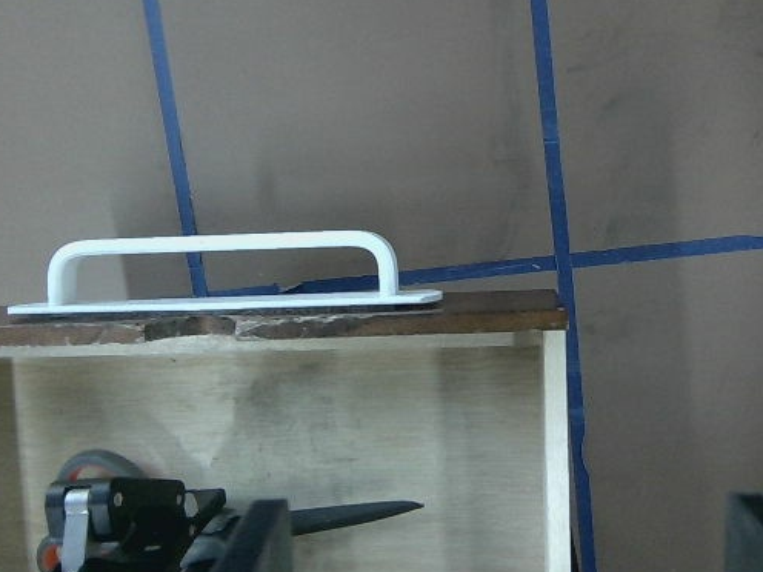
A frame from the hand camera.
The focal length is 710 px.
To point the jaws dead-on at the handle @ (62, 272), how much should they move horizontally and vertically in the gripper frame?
left: 19.7 cm and up: 3.1 cm
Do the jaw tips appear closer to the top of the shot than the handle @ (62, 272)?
no
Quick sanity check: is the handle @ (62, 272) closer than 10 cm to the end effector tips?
no
